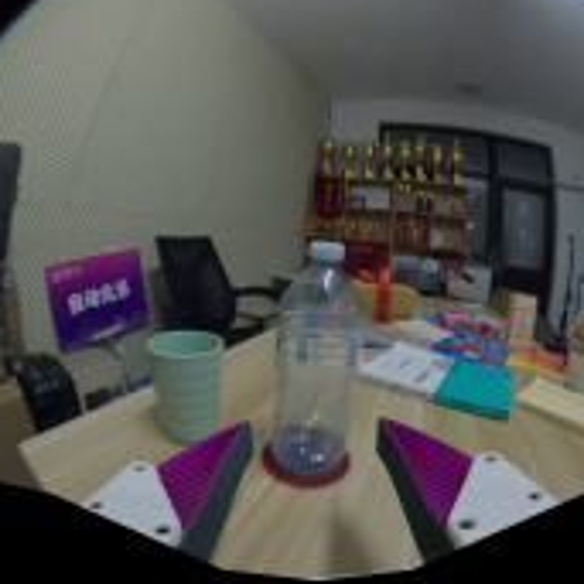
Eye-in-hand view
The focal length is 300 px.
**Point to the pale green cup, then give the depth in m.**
(186,384), 0.27 m

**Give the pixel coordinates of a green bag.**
The camera can't see the green bag from here.

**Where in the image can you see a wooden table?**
(312,537)

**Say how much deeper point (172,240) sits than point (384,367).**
1.03 m

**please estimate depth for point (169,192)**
1.69 m

